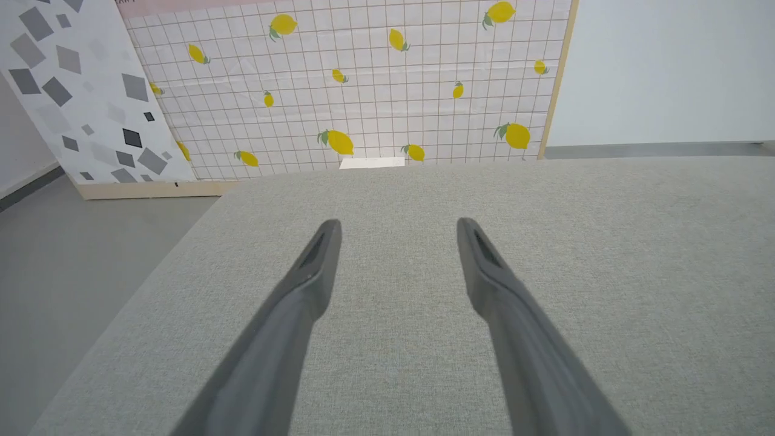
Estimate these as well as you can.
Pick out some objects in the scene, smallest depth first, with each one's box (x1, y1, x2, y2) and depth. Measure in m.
- lemon print panel: [269, 14, 297, 42]; 0.816 m
- lemon print panel: [389, 29, 411, 51]; 0.828 m
- white patterned board: [0, 0, 196, 184]; 0.887 m
- white patterned board: [125, 0, 572, 180]; 0.924 m
- lemon print panel: [493, 123, 530, 149]; 0.977 m
- lemon print panel: [317, 130, 354, 155]; 1.016 m
- lemon print panel: [401, 144, 425, 162]; 1.027 m
- lemon print panel: [234, 151, 259, 167]; 1.066 m

